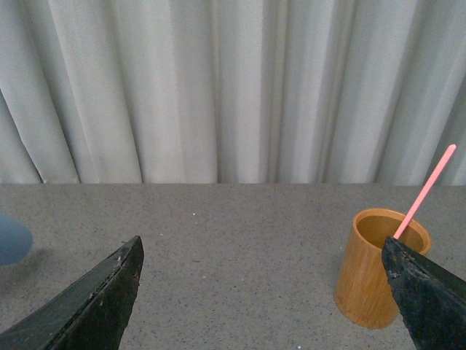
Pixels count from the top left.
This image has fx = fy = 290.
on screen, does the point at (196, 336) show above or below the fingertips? below
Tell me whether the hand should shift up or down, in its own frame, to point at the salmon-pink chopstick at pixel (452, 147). down
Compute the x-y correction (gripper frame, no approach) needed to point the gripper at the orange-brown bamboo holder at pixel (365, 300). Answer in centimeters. right by 14.8cm; down by 22.7cm
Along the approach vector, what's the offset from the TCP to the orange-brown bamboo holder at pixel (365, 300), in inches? ~5.8in
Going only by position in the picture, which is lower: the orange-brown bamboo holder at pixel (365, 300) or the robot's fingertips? the orange-brown bamboo holder at pixel (365, 300)
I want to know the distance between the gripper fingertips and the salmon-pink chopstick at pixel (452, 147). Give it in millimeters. ~329mm
